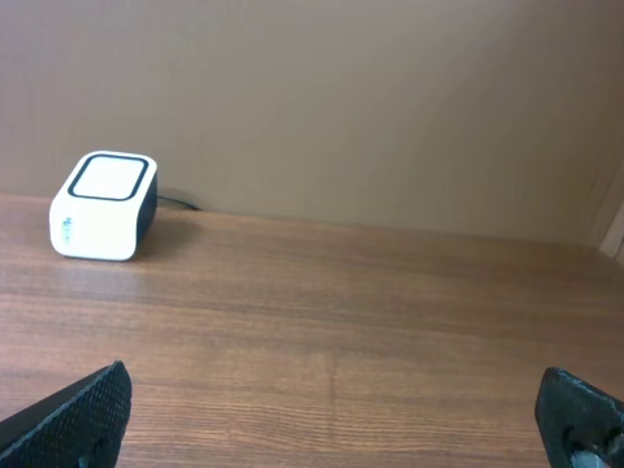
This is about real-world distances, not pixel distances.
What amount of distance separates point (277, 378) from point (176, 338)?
0.330 feet

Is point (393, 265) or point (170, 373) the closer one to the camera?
point (170, 373)

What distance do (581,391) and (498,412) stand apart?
0.306 metres

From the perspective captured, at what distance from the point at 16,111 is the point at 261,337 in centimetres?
45.6

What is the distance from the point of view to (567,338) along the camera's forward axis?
0.447 meters

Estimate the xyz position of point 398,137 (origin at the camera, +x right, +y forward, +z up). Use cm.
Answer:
(12.5, 59.8, 13.9)

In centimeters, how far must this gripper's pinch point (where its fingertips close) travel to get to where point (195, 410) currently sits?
25.3

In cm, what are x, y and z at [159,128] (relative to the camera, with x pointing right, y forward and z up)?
(-20.6, 58.1, 14.4)

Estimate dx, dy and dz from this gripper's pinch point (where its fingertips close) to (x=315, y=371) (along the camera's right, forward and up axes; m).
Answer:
(-0.002, 0.266, -0.083)

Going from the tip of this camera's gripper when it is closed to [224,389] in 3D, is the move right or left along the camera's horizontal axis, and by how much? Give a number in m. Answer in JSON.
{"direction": "left", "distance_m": 0.073}

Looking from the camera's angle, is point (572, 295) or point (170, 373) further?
point (572, 295)

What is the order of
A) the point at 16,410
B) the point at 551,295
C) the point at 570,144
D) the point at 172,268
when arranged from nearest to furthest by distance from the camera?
the point at 16,410 → the point at 172,268 → the point at 551,295 → the point at 570,144

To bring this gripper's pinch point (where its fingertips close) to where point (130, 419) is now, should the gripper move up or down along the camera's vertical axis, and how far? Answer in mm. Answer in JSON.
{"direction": "down", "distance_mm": 95}

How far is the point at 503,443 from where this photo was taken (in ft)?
1.024

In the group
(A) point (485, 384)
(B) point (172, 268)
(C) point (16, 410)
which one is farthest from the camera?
(B) point (172, 268)

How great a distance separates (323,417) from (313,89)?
1.363 feet

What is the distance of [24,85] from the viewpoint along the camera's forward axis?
1.807 ft

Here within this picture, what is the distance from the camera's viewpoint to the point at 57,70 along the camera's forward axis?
544mm

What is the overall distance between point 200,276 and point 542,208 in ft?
1.752

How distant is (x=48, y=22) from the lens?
0.520 meters

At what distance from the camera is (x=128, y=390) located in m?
0.097

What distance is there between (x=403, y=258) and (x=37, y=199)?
51.2 cm

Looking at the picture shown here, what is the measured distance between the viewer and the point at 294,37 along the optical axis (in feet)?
1.762

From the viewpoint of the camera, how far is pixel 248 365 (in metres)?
0.359

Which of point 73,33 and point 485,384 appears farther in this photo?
point 73,33

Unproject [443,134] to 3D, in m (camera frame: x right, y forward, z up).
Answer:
(0.192, 0.600, 0.144)

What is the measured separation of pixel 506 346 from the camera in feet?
1.385
